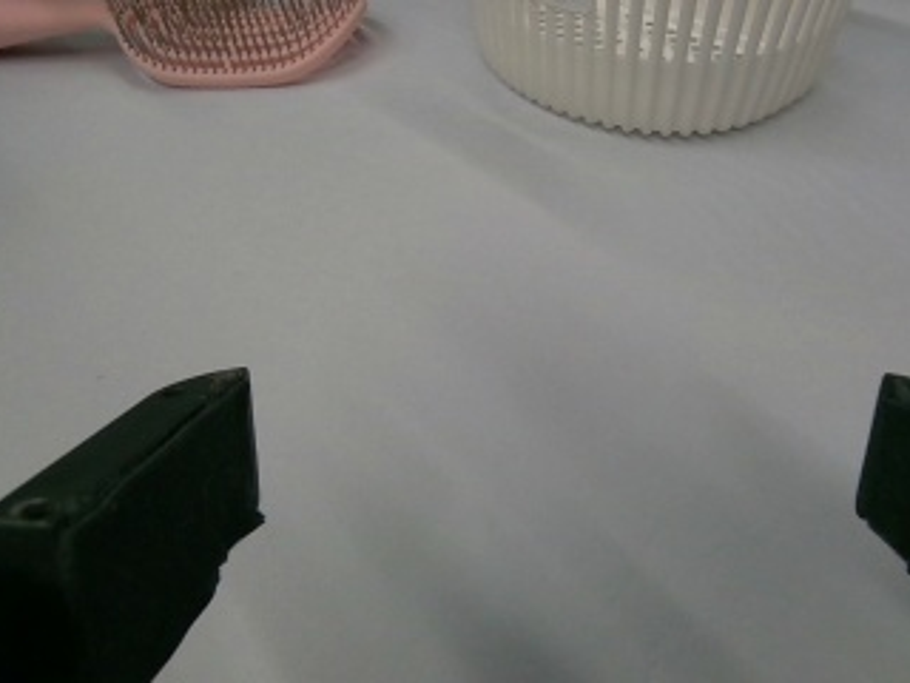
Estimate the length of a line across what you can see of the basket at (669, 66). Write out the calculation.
Actual size ~ 12.3 cm
Opposite edges: (493, 68), (820, 68)
Size in the image = 820 - 493 = 327 px
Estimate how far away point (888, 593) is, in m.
0.127
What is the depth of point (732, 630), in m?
0.125
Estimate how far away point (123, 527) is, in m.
0.062
